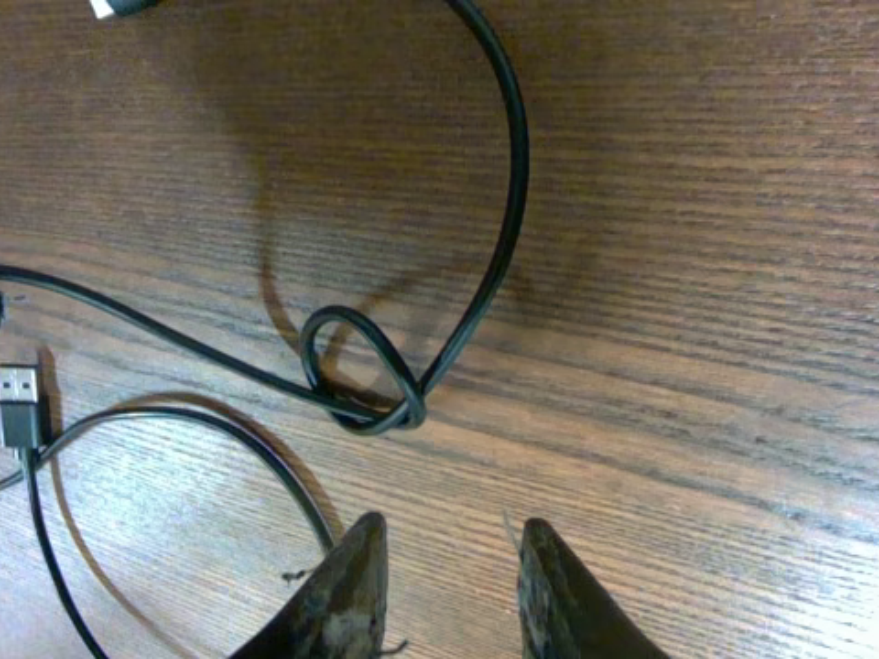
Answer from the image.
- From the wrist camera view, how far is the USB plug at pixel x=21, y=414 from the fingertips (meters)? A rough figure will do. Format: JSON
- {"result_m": 0.19}
